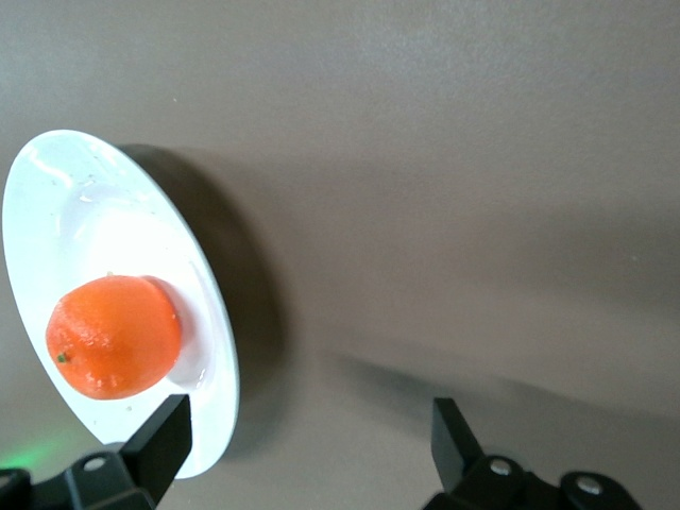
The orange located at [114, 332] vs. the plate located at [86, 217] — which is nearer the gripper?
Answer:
The orange
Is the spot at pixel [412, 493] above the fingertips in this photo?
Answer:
No
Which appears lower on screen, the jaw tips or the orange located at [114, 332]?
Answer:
The jaw tips
